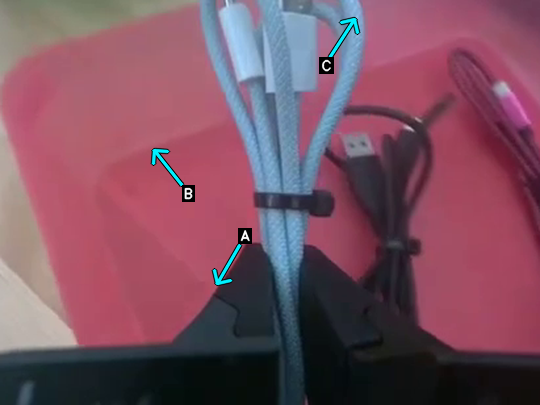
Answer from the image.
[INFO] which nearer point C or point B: point C
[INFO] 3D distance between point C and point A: 118 mm
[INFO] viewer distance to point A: 181 mm
